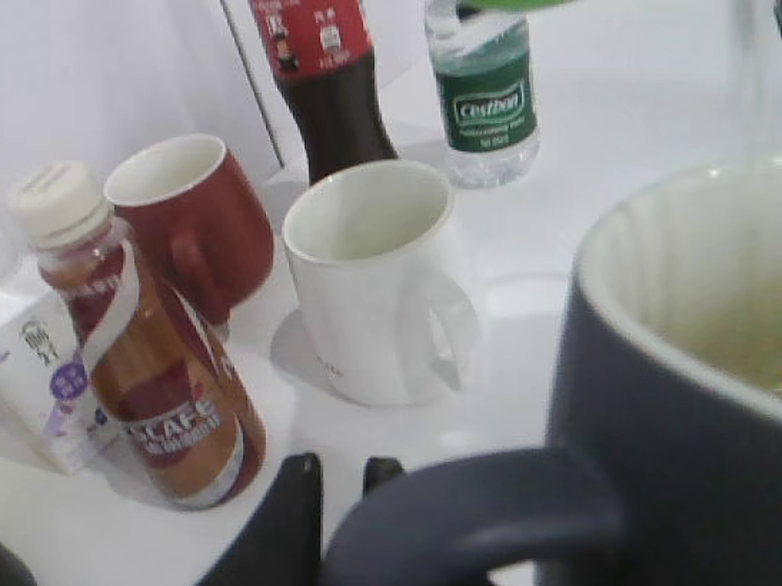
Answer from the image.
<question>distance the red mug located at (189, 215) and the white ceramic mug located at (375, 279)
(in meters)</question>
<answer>0.150 m</answer>
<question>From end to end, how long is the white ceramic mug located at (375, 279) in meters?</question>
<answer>0.120 m</answer>
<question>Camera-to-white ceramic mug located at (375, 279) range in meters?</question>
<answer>0.293 m</answer>
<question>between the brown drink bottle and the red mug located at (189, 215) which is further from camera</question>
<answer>The red mug</answer>
